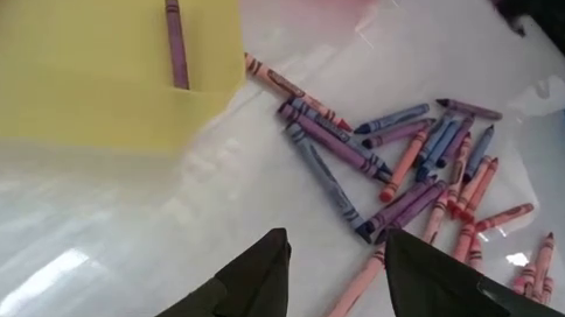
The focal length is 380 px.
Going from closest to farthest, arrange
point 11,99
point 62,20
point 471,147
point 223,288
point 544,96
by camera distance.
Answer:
point 223,288
point 11,99
point 62,20
point 471,147
point 544,96

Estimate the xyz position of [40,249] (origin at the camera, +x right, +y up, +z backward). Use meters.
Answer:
(-0.101, -0.038, -0.160)

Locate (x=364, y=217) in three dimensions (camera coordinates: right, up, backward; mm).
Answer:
(56, -40, -253)

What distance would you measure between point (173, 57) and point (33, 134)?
8.9 centimetres

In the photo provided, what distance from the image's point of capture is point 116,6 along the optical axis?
237mm

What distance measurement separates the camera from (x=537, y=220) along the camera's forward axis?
13.85 inches

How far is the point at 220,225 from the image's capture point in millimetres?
202

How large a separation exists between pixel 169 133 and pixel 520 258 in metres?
0.306

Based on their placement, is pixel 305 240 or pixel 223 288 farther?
pixel 305 240

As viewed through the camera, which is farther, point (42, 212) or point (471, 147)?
point (471, 147)

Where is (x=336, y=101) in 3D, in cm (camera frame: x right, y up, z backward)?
(4.2, 4.3, -29.2)

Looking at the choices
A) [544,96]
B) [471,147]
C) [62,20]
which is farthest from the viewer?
[544,96]

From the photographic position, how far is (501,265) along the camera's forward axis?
0.296 metres

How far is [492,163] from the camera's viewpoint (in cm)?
33.5

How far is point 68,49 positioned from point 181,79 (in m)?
0.059

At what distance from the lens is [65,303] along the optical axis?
15.5 centimetres

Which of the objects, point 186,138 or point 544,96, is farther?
point 544,96

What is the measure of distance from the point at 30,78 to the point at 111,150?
6.6 cm

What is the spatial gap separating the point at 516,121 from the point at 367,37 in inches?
8.34

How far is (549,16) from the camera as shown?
0.560 m

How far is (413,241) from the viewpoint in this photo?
0.093 meters

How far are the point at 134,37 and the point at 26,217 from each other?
12.1cm

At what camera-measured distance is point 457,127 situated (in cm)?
33.8
